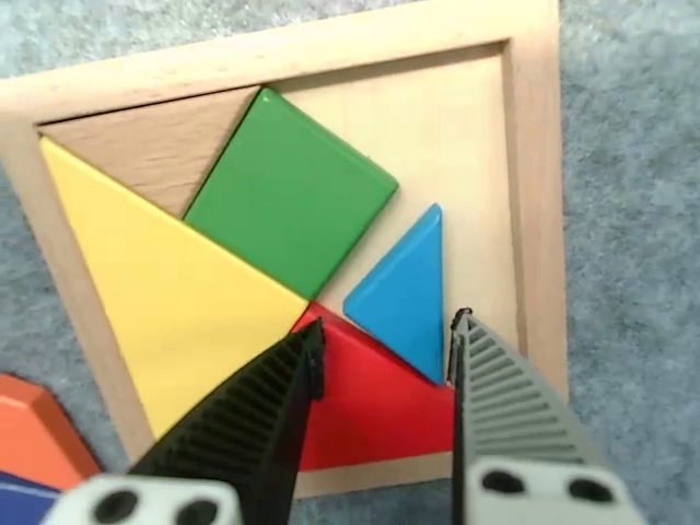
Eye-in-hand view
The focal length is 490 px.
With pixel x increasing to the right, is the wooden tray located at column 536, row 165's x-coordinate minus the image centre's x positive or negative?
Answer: Positive
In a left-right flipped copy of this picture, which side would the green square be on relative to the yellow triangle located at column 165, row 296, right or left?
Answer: Left
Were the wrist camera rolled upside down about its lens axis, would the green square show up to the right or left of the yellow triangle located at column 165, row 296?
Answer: Left
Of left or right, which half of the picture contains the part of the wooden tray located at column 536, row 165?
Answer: Right
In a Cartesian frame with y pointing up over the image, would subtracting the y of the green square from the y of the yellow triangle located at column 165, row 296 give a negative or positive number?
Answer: Negative
